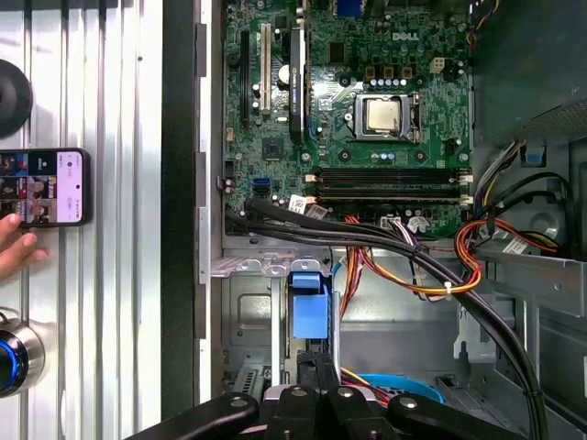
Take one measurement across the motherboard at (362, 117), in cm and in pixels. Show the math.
Real size ≈ 24.3 cm
Endpoints: (226, 115), (468, 119)
Size in pixels = √((468 - 226)² + (119 - 115)²) = 242 px
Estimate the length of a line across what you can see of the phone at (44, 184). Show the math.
Real size ≈ 7.9 cm
Endpoints: (44, 149), (44, 226)
Size in pixels = 226 - 149 = 77 px
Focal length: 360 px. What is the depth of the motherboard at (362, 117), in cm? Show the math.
Depth = focal length × real size / size in pixels = 360 × 24.3 / 242 = 36.1 cm
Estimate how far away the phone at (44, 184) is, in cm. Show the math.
Depth = focal length × real size / size in pixels = 360 × 7.9 / 77 = 36.9 cm
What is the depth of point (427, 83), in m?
0.362
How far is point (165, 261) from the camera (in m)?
0.202
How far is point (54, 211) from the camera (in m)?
0.366
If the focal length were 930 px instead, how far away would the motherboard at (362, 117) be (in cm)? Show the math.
Depth = focal length × real size / size in pixels = 930 × 24.3 / 242 = 93.4 cm
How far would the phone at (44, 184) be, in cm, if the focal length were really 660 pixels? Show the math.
Depth = focal length × real size / size in pixels = 660 × 7.9 / 77 = 67.7 cm
